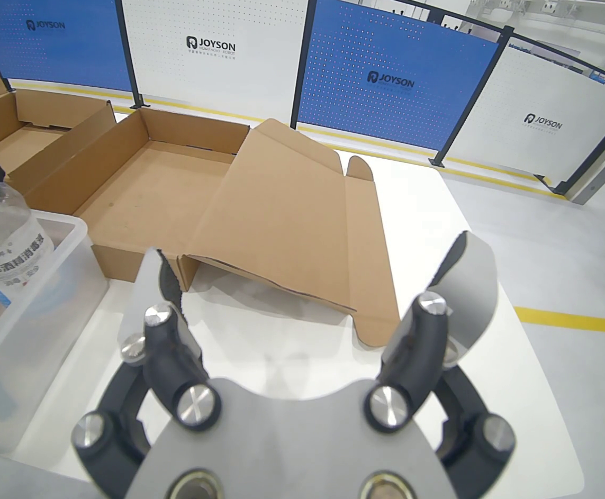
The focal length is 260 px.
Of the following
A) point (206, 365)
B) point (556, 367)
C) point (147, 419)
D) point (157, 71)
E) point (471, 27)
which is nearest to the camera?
point (147, 419)

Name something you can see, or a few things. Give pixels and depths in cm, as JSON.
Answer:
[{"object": "bin", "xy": [60, 295], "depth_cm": 20.7}]

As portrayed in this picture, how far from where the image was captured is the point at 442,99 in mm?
2066

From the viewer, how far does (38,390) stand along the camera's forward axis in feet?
0.659

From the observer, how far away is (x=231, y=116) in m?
2.295

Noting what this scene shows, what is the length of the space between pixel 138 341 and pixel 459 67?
2.652 metres

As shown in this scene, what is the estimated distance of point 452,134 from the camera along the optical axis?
89.80 inches

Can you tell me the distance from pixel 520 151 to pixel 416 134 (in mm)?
1030

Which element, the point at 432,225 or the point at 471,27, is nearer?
the point at 432,225

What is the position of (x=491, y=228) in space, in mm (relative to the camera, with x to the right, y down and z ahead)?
(1415, -153, 1869)

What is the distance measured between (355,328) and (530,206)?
109.71 inches

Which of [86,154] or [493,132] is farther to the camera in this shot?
[493,132]

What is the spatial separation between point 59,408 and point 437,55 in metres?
2.632

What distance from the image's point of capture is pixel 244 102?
2.226 metres

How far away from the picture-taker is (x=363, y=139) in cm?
240.3

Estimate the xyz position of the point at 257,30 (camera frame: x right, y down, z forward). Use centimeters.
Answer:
(-34.4, -169.1, 179.6)

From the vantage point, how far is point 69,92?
7.123 feet

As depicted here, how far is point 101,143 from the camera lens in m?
0.369
